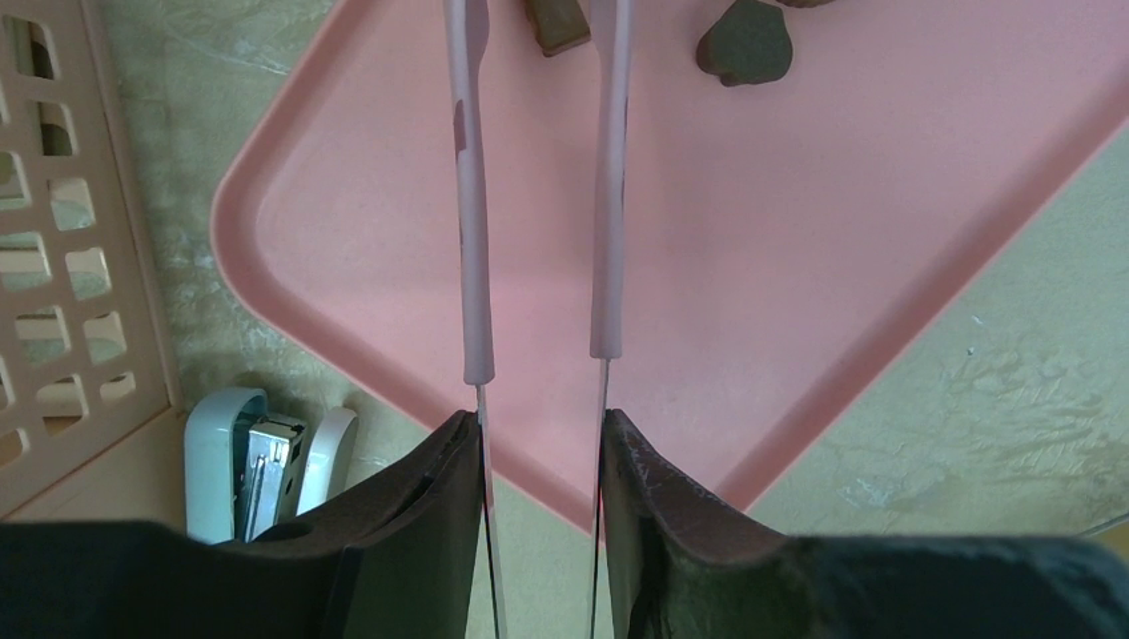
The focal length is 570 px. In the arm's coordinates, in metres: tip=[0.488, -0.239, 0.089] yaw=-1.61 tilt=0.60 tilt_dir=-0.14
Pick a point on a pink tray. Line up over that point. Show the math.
Pink tray: at (832, 187)
Going straight down, the gripper lands at: (538, 350)
Error right in the picture ≈ 0.104 m
Error up in the picture ≈ 0.060 m
Picture right, in the arm's axes = (cos(yaw), sin(yaw)) = (cos(-1.61), sin(-1.61)) = (-0.039, -0.999)
Picture up, in the arm's axes = (-sin(yaw), cos(yaw)) = (0.999, -0.039)
Move = error right × picture right + error up × picture up = 0.104 × (-0.039, -0.999) + 0.060 × (0.999, -0.039) = (0.056, -0.106) m
New position = tip + move = (0.488, -0.239) + (0.056, -0.106) = (0.544, -0.345) m
Length of the move = √(0.056² + (-0.106)²) = 0.120 m
Lined up to begin with (within 0.02 m)? 0.120 ≥ 0.02, so no
